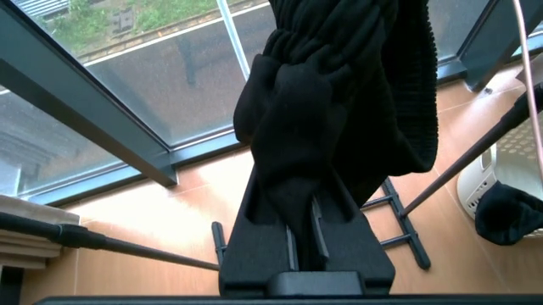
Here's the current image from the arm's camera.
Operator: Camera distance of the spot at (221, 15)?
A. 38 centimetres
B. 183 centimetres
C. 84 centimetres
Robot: C
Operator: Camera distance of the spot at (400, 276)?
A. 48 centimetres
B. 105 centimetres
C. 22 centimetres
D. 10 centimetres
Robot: B
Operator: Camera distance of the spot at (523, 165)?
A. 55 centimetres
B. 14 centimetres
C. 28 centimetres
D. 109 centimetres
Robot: D
